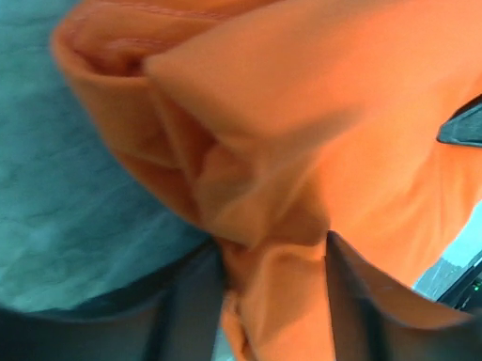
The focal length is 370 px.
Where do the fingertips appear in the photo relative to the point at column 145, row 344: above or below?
above
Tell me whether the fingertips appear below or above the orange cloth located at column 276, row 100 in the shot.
below
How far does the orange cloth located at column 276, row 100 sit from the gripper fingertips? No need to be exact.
6 cm
